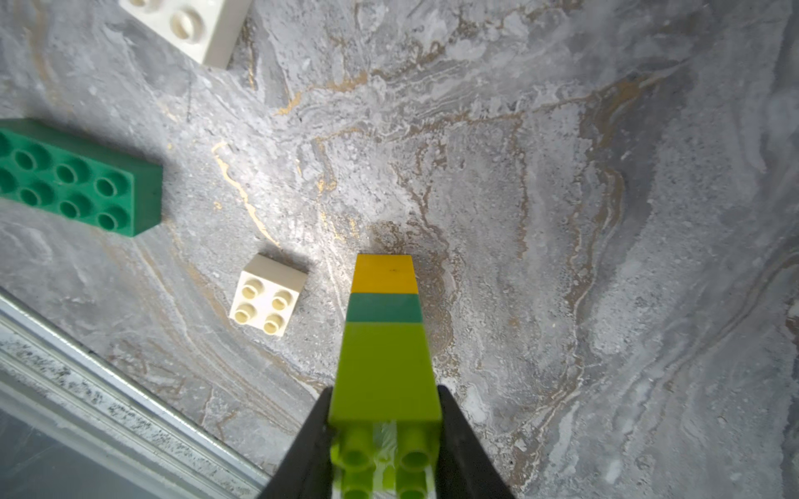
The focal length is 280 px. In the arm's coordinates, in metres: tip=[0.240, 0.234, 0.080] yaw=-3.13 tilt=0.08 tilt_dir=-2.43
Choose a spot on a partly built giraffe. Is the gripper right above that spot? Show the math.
Partly built giraffe: at (385, 329)
Where the gripper would land: (389, 403)
Offset right in the image ≈ -0.001 m
Offset up in the image ≈ 0.018 m
Image right, in the arm's axes = (cos(yaw), sin(yaw)) = (cos(-3.13), sin(-3.13)) = (-1.000, -0.012)
Image up, in the arm's axes = (-sin(yaw), cos(yaw)) = (0.012, -1.000)
Move = offset right × image right + offset up × image up = -0.001 × (-1.000, -0.012) + 0.018 × (0.012, -1.000) = (0.001, -0.018) m
New position = tip + move = (0.240, 0.234) + (0.001, -0.018) = (0.241, 0.216) m
Length of the move = √(0.001² + (-0.018)²) = 0.018 m
Lined up (within 0.02 m)? 0.018 < 0.02, so yes
